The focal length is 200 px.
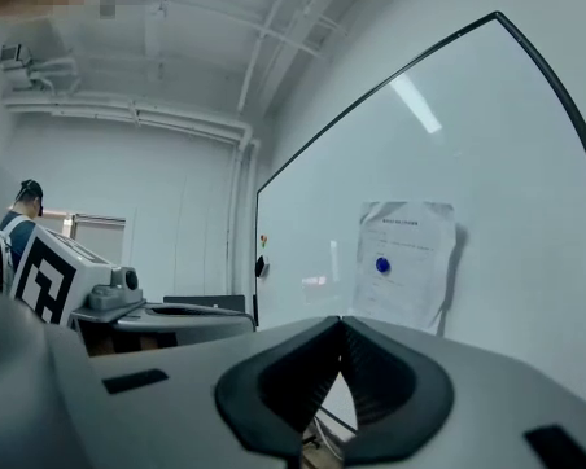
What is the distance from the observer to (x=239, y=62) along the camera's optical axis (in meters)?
1.951

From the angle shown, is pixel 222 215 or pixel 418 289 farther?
pixel 222 215

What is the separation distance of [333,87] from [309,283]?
139.3cm

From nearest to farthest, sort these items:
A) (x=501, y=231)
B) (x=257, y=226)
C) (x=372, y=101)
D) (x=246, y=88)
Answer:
(x=501, y=231) < (x=372, y=101) < (x=257, y=226) < (x=246, y=88)

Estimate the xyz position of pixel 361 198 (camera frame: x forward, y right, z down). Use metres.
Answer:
(0.408, 0.149, -0.079)

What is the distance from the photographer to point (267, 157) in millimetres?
2431

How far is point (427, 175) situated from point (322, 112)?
1.354m

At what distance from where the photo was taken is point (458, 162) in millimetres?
221

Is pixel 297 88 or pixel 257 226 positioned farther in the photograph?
pixel 297 88

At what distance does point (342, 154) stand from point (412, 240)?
0.292 metres

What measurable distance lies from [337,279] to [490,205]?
361 mm

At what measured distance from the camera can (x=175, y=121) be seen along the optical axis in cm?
188.9

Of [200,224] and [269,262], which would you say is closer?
[269,262]

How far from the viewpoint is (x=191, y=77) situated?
2.013 meters

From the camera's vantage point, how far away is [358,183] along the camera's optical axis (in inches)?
16.38

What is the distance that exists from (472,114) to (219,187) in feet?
7.629

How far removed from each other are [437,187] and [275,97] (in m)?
2.739

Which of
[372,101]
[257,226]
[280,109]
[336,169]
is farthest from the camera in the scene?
[280,109]

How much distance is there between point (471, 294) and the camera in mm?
204

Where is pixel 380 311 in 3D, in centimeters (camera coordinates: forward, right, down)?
(35.1, 16.9, 15.8)

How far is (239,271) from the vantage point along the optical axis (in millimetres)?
2125

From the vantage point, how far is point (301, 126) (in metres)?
1.663

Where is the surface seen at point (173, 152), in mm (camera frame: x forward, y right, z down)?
(2045, -1399, -899)
